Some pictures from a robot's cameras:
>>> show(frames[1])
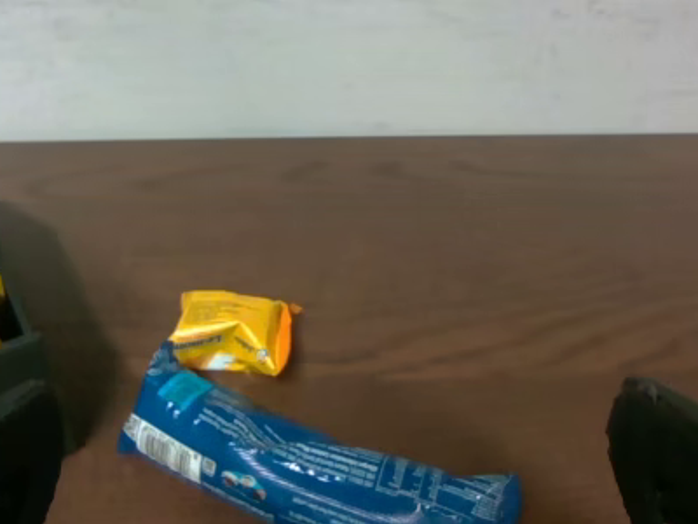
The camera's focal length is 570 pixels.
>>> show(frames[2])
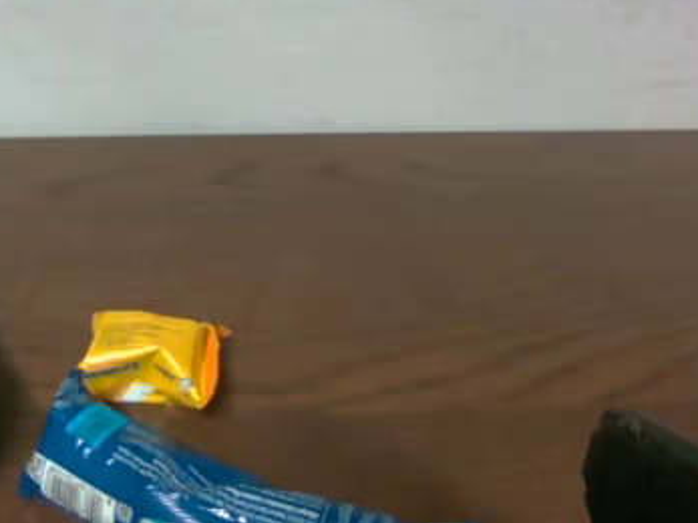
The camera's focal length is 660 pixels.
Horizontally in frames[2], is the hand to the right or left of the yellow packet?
right
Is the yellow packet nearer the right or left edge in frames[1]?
left
